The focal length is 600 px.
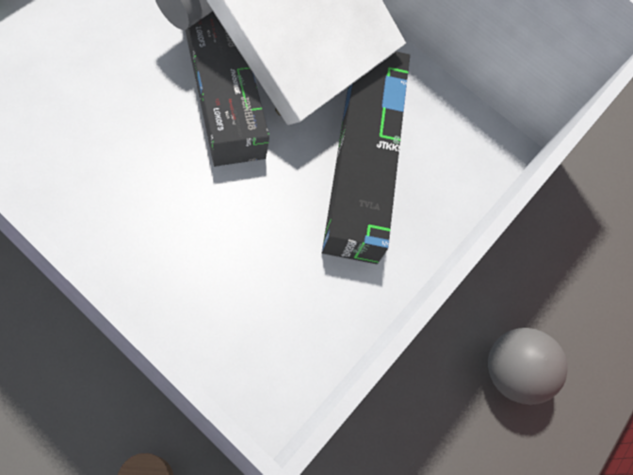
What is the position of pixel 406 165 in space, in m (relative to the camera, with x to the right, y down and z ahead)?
(0.080, -0.065, 0.543)

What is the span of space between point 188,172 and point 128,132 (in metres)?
0.064

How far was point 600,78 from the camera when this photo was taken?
1.578 ft

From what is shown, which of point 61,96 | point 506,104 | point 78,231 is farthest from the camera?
point 506,104

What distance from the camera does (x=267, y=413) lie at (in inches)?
17.53

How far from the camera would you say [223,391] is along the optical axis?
0.446 m

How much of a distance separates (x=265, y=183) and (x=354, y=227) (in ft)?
0.310

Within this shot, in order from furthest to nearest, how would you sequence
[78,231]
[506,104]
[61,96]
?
[506,104] > [61,96] > [78,231]

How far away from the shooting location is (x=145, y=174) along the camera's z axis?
1.648 feet

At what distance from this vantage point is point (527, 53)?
20.11 inches

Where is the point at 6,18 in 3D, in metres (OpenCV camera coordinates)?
(-0.280, -0.197, 0.540)

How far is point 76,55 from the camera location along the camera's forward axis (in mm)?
536

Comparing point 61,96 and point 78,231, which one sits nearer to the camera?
point 78,231

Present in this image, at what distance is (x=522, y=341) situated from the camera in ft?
1.461

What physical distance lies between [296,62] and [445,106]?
16.5cm

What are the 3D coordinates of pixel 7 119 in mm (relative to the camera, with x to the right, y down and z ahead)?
(-260, -99, 503)

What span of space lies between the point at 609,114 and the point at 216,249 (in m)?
0.411

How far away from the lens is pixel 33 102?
0.512m

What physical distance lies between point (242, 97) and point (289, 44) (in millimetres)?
58

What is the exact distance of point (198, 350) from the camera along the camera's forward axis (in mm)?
455

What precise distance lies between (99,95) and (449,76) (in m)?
0.326
